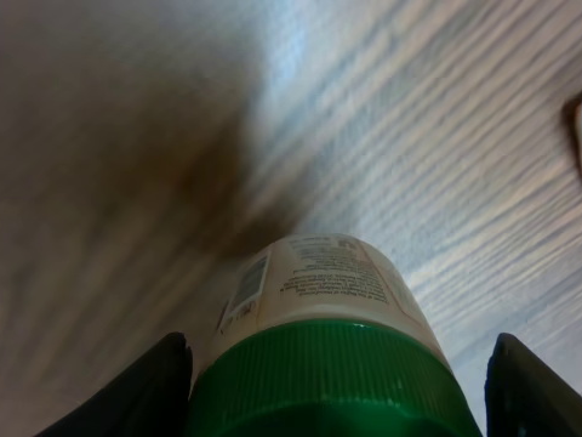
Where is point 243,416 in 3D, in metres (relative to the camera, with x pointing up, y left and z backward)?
(-0.033, 0.008, -0.066)

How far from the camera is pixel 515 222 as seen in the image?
0.204m

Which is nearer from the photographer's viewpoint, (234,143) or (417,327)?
(417,327)

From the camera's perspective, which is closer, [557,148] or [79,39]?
[79,39]

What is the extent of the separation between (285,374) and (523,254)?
7.60 inches

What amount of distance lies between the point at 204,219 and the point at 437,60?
0.412ft

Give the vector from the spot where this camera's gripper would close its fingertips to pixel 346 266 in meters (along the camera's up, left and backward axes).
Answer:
(0.021, -0.010, -0.010)

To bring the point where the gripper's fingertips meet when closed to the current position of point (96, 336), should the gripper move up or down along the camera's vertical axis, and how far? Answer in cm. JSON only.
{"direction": "down", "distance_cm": 2.3}

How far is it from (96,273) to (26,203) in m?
0.041

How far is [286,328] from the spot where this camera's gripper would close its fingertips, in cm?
1.9

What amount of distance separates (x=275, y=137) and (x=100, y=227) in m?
0.087

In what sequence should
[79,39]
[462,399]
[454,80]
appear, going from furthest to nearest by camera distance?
[454,80]
[79,39]
[462,399]

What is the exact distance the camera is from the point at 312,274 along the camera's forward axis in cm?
9.9

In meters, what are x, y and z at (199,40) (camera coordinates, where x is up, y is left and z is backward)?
(0.070, 0.036, -0.156)

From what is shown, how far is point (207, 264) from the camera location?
0.190 metres

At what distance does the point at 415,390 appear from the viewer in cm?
6.9

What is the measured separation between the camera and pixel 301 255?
0.110 metres

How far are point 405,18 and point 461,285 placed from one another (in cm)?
14.0

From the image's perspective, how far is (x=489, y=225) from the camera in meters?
0.202

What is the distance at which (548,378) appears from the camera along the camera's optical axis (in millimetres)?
66

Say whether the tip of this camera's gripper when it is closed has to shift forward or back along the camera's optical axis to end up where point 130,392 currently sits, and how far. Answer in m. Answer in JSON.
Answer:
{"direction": "back", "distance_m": 0.029}

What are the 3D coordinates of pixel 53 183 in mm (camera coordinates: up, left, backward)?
(14, 98, -169)

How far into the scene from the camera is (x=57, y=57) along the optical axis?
0.502ft

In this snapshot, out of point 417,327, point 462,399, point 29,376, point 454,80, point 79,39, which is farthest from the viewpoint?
point 29,376

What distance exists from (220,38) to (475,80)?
114mm

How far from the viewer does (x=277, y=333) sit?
80 mm

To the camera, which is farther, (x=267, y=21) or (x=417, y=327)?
(x=267, y=21)
